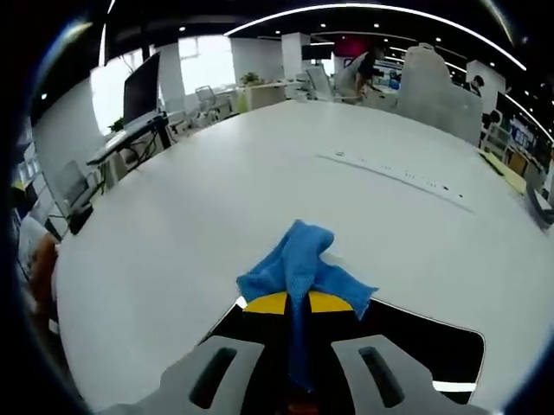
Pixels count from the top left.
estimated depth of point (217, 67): 3.41 m
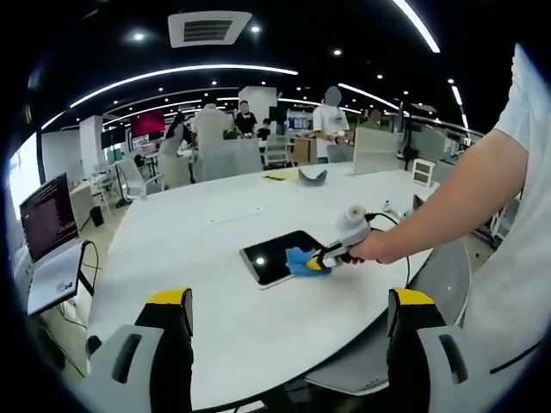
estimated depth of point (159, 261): 0.45 m
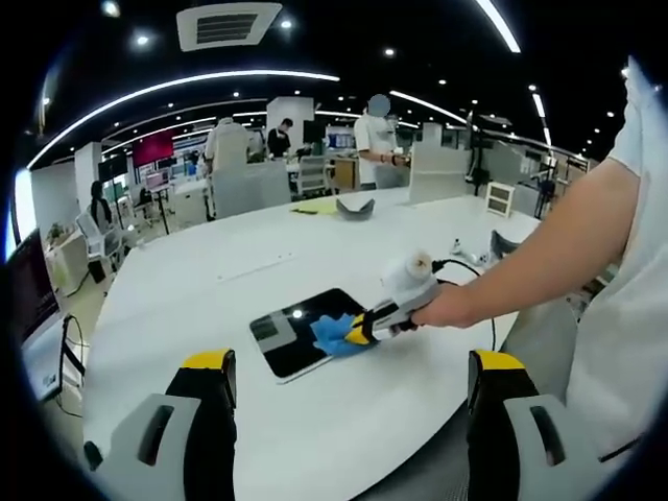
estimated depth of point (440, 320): 0.29 m
